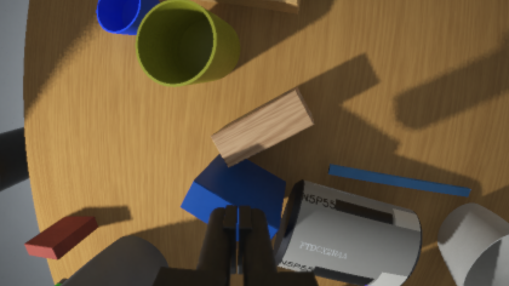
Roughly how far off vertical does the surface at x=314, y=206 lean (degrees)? 35°
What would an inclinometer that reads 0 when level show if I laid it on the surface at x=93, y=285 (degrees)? 89°
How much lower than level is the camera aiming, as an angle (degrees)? 73°
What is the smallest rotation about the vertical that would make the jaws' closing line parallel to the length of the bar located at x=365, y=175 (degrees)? 7°
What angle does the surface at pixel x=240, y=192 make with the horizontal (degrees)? 90°
